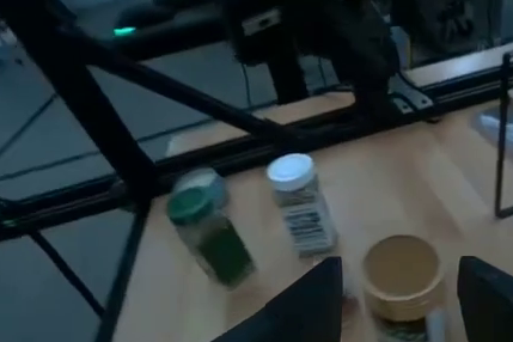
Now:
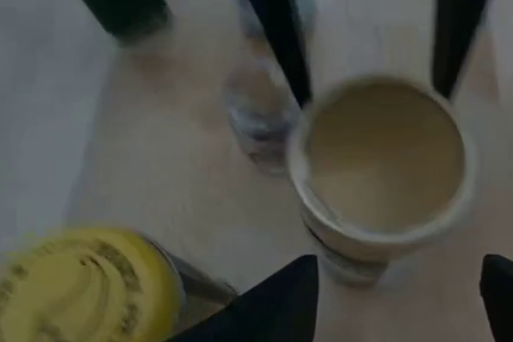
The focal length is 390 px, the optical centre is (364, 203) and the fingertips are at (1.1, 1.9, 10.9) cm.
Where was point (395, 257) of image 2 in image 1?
[426, 309]
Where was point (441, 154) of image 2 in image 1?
[427, 258]
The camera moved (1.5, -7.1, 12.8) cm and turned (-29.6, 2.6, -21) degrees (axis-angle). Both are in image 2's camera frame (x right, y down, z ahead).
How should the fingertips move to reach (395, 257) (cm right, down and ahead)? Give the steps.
Match in image 1: (426, 309)
Lens distortion: small
With the camera's turn undone = (426, 309) rotated by (29.6, -2.6, 21) degrees = (403, 119)
Shift in y = 119 - 257 = -138 px
Pixels from centre = 119 - 203 = -84 px
Depth = (focal length * move down - pixels from centre * move ahead) / shift = (390 * (-7.1) - (-84) * 12.8) / (-138) = (-2769 - (-1075.2)) / (-138) = -1693.8 / (-138) = 12.3 cm
Right of the camera = (x - centre x) * depth / focal length = (395 - 364) * 12.3 / 390 = 1.0 cm
Down from the camera = (y - centre y) * depth / focal length = (257 - 203) * 12.3 / 390 = 1.7 cm
Offset = (right, down, depth) - fingertips = (1.0, 1.7, 12.3) - (1.1, 1.9, 10.9) = (-0.1, -0.2, 1.4) cm
Between the fingers? maybe
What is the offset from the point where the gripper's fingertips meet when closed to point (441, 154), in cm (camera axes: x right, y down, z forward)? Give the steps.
Match in image 1: (427, 258)
Lens distortion: small
With the camera's turn undone = (427, 258) rotated by (29.6, -2.6, 21) degrees = (425, 71)
Shift in y = 71 - 154 = -83 px
Pixels from centre = 71 - 203 = -132 px
Depth = (focal length * move down - pixels from centre * move ahead) / shift = (390 * (-7.1) - (-132) * 12.8) / (-83) = (-2769 - (-1689.6)) / (-83) = -1079.4 / (-83) = 13.0 cm
Right of the camera = (x - centre x) * depth / focal length = (441 - 364) * 13.0 / 390 = 2.6 cm
Down from the camera = (y - centre y) * depth / focal length = (154 - 203) * 13.0 / 390 = -1.6 cm
Offset = (right, down, depth) - fingertips = (2.6, -1.6, 13.0) - (1.1, 1.9, 10.9) = (1.5, -3.5, 2.1) cm
Between the fingers? no
